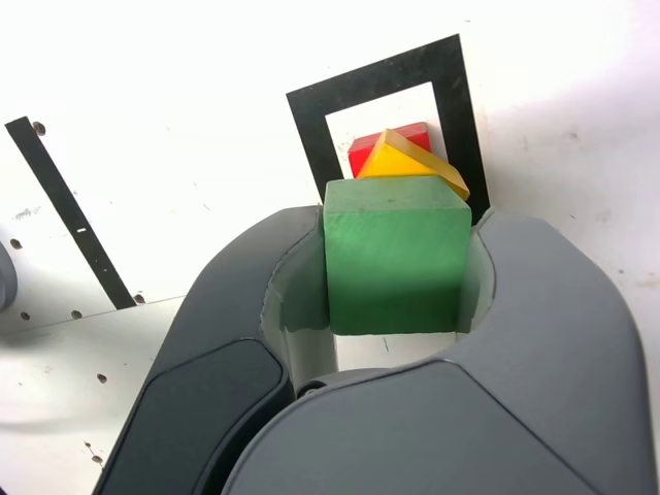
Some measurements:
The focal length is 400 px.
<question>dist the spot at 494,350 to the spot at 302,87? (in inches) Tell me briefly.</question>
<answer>7.9 inches or so.</answer>
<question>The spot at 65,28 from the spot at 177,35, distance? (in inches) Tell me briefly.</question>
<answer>I'd say 2.8 inches.</answer>
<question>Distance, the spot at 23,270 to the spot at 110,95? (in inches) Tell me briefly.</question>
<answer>It's about 6.8 inches.</answer>
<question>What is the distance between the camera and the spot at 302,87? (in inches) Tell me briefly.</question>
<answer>That's 9.0 inches.</answer>
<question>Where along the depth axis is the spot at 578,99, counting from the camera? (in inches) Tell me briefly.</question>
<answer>Its depth is about 8.3 inches.</answer>
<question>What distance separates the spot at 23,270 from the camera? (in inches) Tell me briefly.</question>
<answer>Somewhere near 12.6 inches.</answer>
